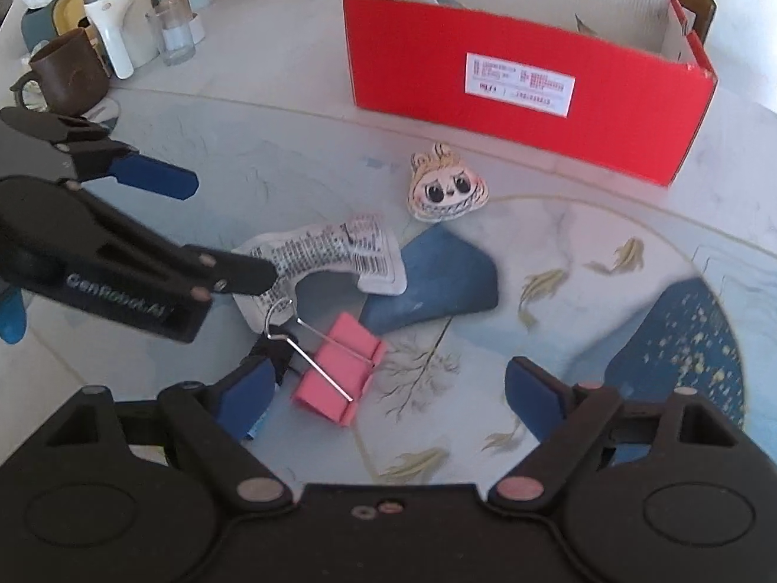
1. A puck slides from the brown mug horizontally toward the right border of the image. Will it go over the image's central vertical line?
Yes
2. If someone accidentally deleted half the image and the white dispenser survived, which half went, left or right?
Right
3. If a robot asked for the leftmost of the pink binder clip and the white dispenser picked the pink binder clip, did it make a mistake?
Yes
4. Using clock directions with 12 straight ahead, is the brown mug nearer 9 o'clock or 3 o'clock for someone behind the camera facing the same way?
9 o'clock
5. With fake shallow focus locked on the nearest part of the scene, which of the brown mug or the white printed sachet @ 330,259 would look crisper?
The white printed sachet
